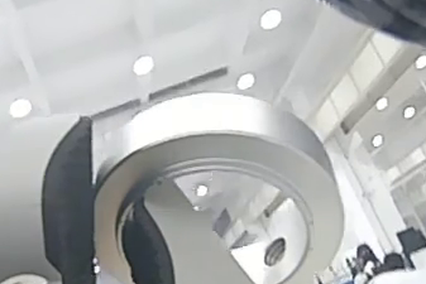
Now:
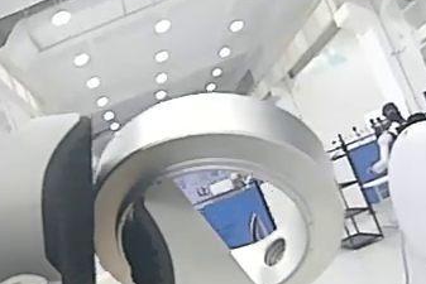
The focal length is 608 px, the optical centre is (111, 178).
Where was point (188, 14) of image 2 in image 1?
hidden
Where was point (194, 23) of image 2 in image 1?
hidden
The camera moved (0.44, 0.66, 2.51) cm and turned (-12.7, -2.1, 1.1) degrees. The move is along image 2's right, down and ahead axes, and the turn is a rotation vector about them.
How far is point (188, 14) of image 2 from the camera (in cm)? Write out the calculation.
Match in image 1: hidden, so can't triangulate
Depth by eye ≈ 855.1 cm
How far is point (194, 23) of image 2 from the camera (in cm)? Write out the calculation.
Match in image 1: hidden, so can't triangulate
Depth by eye ≈ 857.6 cm
